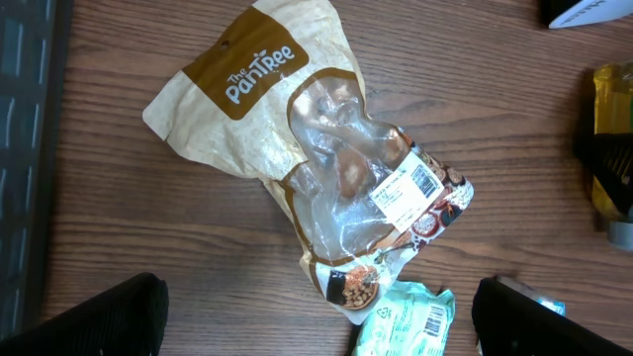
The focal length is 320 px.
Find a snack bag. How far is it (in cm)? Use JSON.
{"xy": [255, 113], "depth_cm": 19.9}
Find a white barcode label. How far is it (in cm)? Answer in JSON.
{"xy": [406, 194], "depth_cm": 23.3}
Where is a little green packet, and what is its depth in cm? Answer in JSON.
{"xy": [409, 319], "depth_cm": 25.8}
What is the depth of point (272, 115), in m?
0.202
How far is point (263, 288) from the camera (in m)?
0.258
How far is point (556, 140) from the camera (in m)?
0.295
